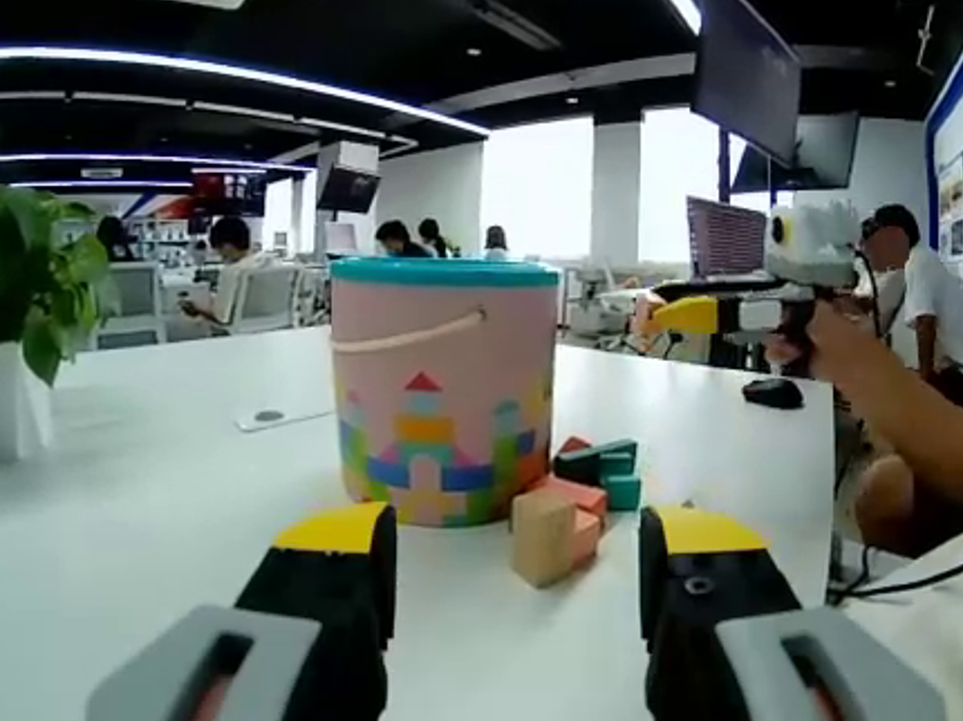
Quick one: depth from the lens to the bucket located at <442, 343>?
Somewhere near 321 millimetres.
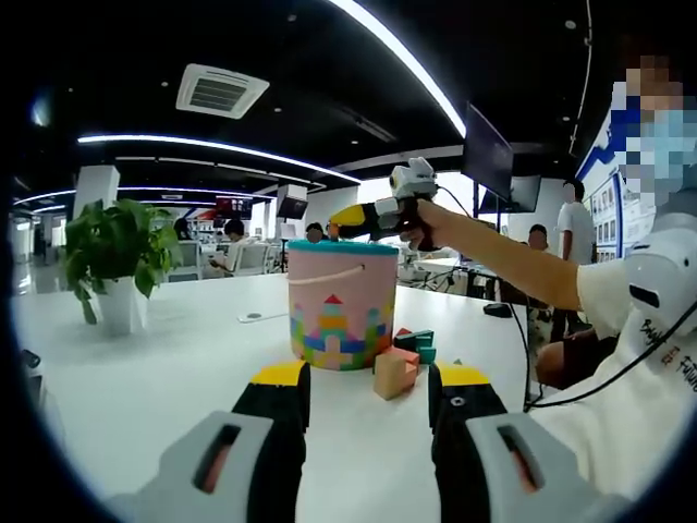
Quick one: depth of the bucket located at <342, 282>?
Somewhere near 326 millimetres.
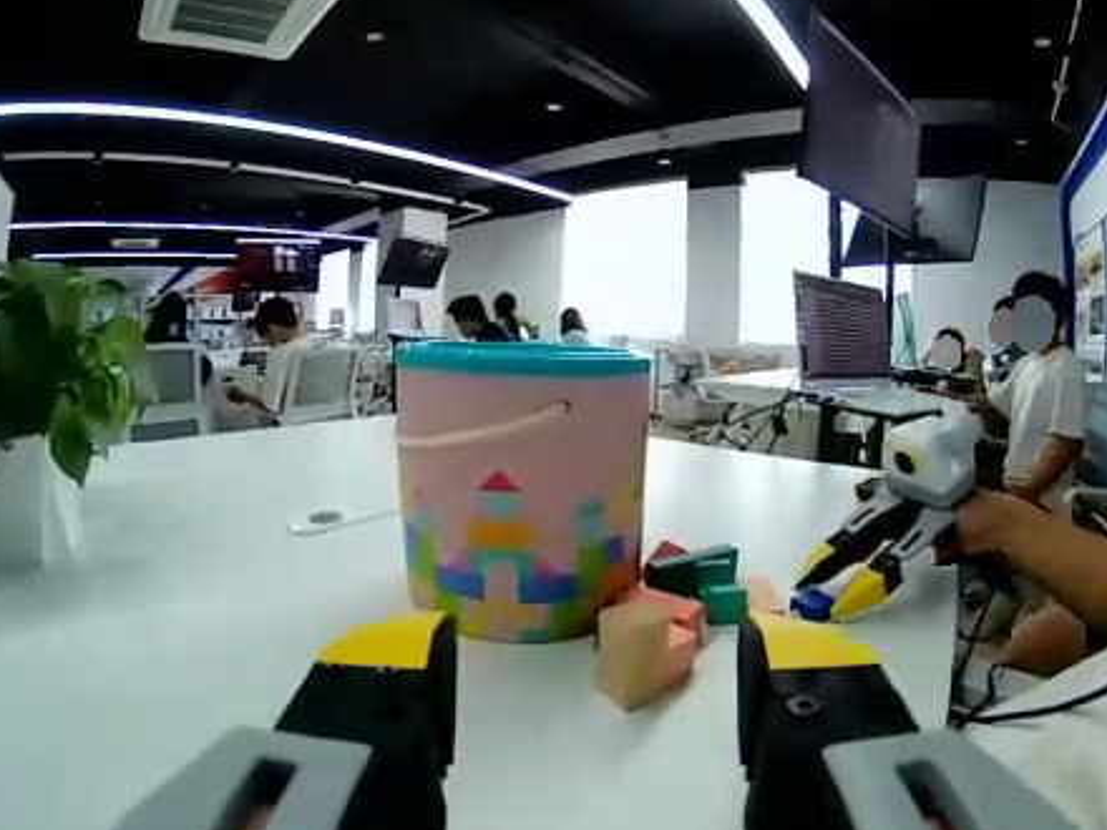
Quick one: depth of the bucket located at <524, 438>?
Somewhere near 325 millimetres.
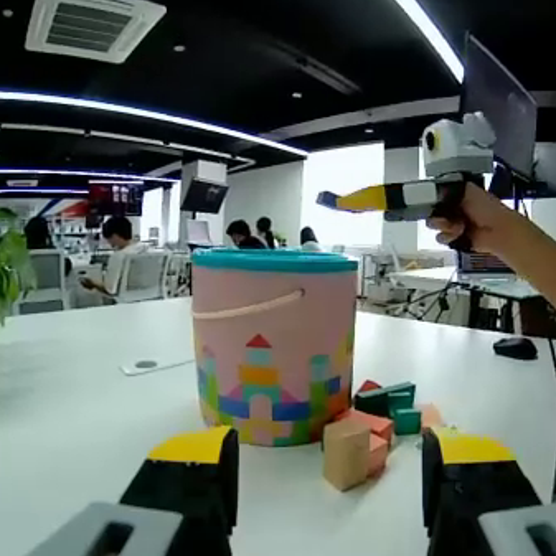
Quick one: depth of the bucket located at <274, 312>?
Somewhere near 325 millimetres.
